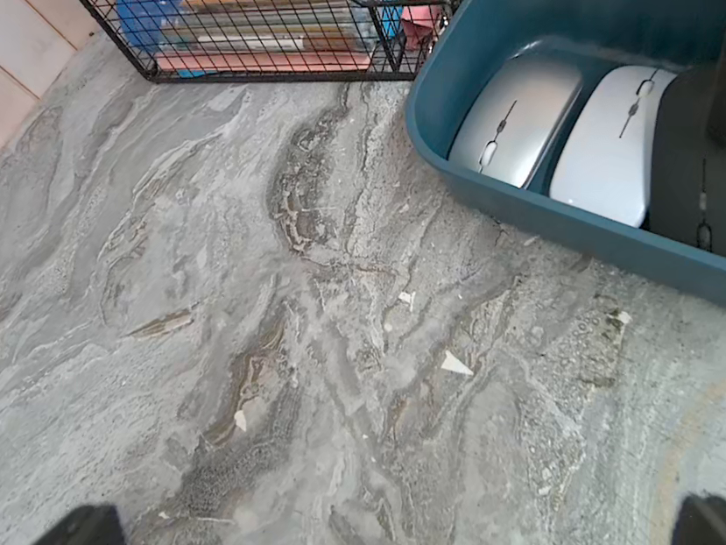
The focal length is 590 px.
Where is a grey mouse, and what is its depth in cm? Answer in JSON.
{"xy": [503, 140], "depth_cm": 35.8}
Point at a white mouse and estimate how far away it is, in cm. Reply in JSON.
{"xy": [602, 173], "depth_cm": 32.8}
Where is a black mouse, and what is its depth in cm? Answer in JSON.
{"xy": [713, 184], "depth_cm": 31.1}
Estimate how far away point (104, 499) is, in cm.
34.4
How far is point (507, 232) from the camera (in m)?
0.357
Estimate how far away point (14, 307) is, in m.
0.439
